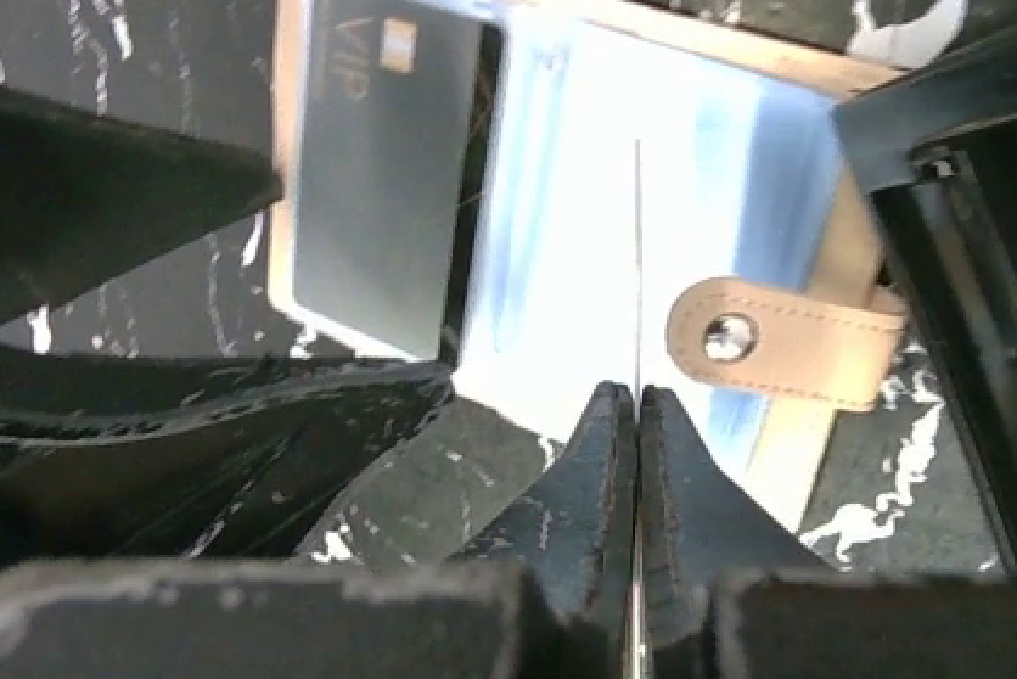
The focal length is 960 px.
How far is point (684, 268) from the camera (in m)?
0.204
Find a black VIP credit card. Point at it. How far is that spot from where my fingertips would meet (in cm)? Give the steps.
Where the fingertips would meet: pixel (640, 417), depth ≈ 14.9 cm
Black VIP credit card: pixel (402, 74), depth ≈ 22.0 cm
Forward = object depth - fingertip depth = 22.0 - 14.9 = 7.1 cm
Right of the fingertips ≈ -5.6 cm
Down from the fingertips ≈ -7.0 cm
Total distance = √(forward² + right² + down²) = √(7.1² + (-5.6)² + (-7.0)²) = 11.4 cm
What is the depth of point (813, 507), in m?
0.213
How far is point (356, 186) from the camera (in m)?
0.235
